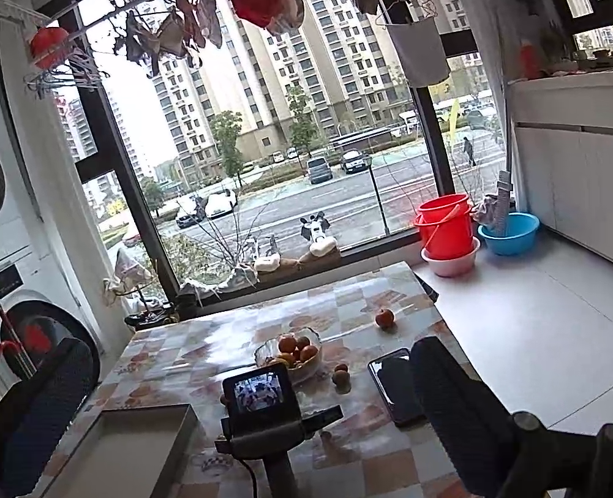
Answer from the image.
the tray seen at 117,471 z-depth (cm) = 49
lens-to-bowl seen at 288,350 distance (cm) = 68
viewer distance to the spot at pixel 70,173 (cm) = 176
